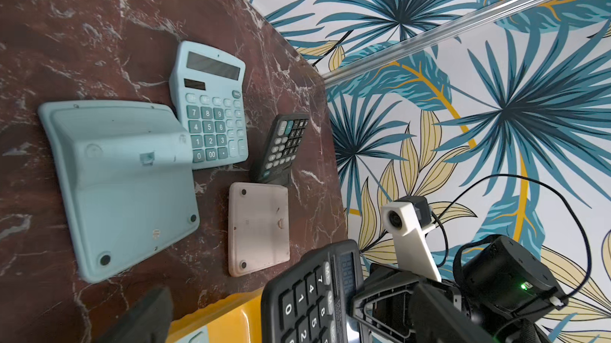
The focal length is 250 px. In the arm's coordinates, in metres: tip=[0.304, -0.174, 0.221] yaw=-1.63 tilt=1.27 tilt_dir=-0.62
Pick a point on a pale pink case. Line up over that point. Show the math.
Pale pink case: pixel (257, 202)
Going straight down, the gripper lands at: (48, 295)
Error right in the image ≈ 0.203 m
Error up in the image ≈ 0.115 m
Image right, in the arm's axes = (cos(yaw), sin(yaw)) = (cos(-1.63), sin(-1.63)) = (-0.059, -0.998)
Image up, in the arm's axes = (-sin(yaw), cos(yaw)) = (0.998, -0.059)
Move = error right × image right + error up × image up = 0.203 × (-0.059, -0.998) + 0.115 × (0.998, -0.059) = (0.103, -0.209) m
Target = tip + move = (0.304, -0.174) + (0.103, -0.209) = (0.407, -0.383) m
Length of the move = √(0.103² + (-0.209)²) = 0.233 m
Lined up before the move (within 0.02 m)? 0.233 ≥ 0.02, so no
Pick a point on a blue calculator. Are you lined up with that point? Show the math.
Blue calculator: pixel (207, 76)
Going straight down, the gripper lands at: (48, 295)
Error right in the image ≈ 0.074 m
Error up in the image ≈ 0.243 m
Image right, in the arm's axes = (cos(yaw), sin(yaw)) = (cos(-1.63), sin(-1.63)) = (-0.059, -0.998)
Image up, in the arm's axes = (-sin(yaw), cos(yaw)) = (0.998, -0.059)
Move = error right × image right + error up × image up = 0.074 × (-0.059, -0.998) + 0.243 × (0.998, -0.059) = (0.238, -0.088) m
Target = tip + move = (0.304, -0.174) + (0.238, -0.088) = (0.542, -0.262) m
Length of the move = √(0.238² + (-0.088)²) = 0.254 m
Lined up (within 0.02 m)? 0.254 ≥ 0.02, so no
